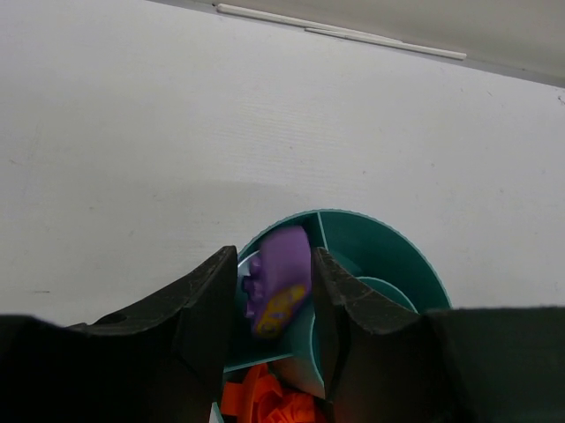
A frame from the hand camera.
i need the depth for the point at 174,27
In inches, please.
~12.8 in
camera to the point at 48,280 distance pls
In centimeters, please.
~23.2 cm
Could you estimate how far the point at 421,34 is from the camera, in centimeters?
~43.2 cm
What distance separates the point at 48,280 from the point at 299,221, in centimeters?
~17.7 cm
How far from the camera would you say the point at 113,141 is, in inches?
~10.8 in
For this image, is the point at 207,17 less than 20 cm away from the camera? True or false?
false
